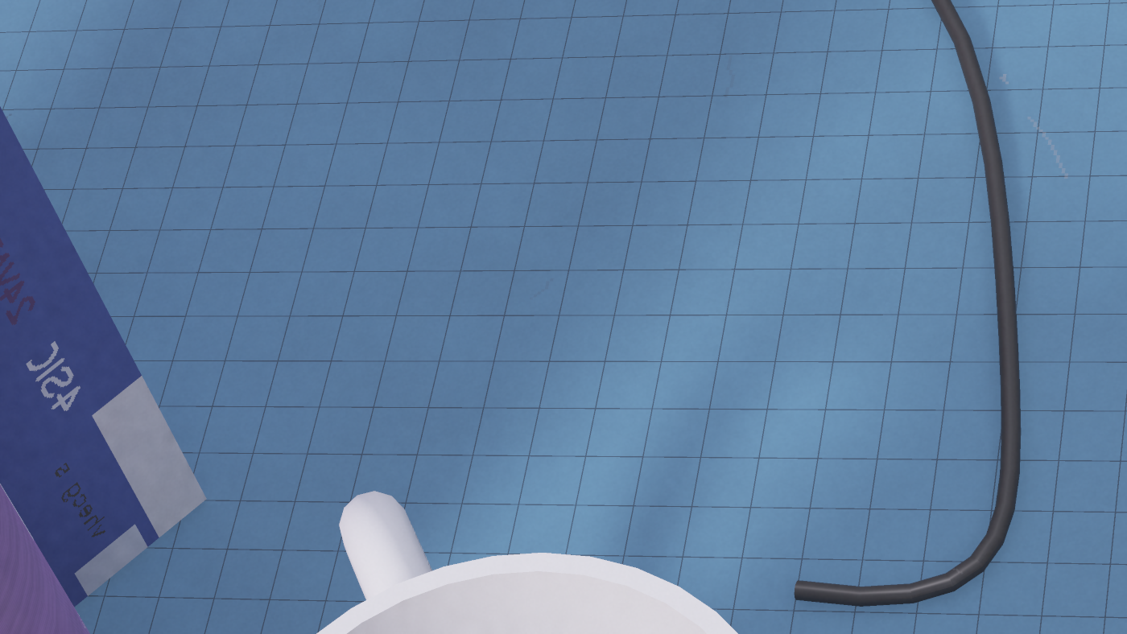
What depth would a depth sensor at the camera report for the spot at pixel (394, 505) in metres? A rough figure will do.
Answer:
Maybe 0.52 metres.
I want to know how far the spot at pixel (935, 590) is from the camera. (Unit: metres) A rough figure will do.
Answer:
I'd say 0.56 metres.
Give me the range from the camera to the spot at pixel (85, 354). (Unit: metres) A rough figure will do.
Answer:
Estimated at 0.57 metres.
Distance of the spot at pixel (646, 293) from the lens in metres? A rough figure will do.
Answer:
I'd estimate 0.62 metres.
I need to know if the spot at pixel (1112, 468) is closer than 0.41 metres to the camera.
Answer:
Nope
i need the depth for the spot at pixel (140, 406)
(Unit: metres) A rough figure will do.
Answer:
Roughly 0.59 metres.
